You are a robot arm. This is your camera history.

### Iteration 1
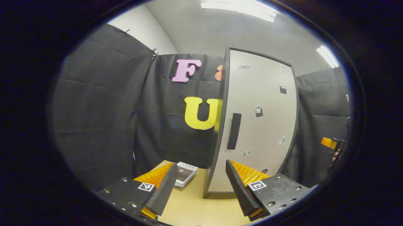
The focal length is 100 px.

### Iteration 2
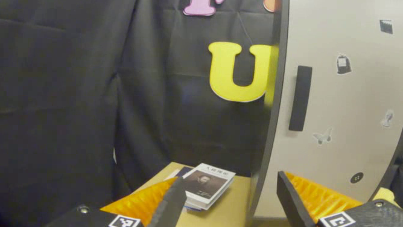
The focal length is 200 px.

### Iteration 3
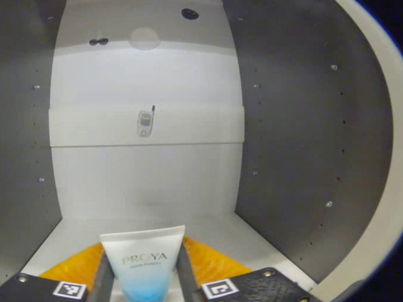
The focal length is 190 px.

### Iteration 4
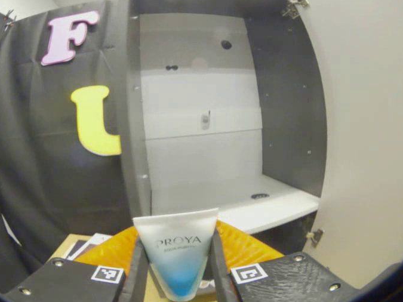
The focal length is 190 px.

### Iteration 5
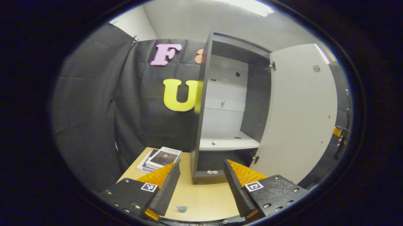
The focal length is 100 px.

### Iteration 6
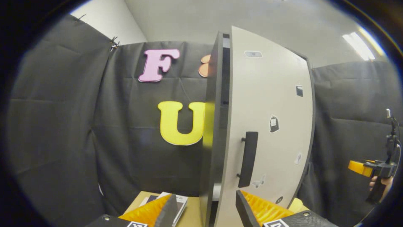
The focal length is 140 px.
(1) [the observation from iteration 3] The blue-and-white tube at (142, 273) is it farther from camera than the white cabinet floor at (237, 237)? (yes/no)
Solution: no
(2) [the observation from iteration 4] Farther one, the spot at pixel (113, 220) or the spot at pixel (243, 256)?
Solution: That's the spot at pixel (113, 220).
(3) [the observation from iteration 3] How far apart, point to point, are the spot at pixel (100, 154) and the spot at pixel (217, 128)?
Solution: They're about 22.9 cm apart.
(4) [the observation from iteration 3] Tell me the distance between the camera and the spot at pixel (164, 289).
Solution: 10.9 cm from the camera.
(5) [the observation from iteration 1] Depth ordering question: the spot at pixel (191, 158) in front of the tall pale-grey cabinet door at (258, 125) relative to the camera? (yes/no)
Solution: no
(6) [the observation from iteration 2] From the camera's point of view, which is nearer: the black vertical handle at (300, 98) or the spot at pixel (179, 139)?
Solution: Going with the black vertical handle at (300, 98).
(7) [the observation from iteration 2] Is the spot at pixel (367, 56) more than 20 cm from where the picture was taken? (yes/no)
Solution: yes
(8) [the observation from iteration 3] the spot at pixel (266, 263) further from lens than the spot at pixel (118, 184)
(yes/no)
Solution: no
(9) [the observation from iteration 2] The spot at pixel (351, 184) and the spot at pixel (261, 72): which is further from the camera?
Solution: It would be the spot at pixel (261, 72).
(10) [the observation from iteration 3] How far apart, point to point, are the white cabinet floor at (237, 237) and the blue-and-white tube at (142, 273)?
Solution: Looks like 25.9 cm.
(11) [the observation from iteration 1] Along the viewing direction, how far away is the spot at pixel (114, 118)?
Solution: I'd estimate 64.1 cm.
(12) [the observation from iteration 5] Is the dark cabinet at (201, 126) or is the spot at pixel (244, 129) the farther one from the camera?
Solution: Farther: the spot at pixel (244, 129)
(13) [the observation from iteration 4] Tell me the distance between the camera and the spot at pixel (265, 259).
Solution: The camera is 9.0 cm from the spot at pixel (265, 259).
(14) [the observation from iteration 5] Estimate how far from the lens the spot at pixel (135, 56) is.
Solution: I'd say 76.0 cm.
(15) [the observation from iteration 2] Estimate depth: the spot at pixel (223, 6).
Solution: Close to 91.5 cm.
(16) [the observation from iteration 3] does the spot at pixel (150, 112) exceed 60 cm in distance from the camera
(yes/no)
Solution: no
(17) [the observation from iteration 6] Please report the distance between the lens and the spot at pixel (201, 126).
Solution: The depth is 69.0 cm.
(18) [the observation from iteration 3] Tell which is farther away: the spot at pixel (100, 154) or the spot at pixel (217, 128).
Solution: The spot at pixel (217, 128), by depth.
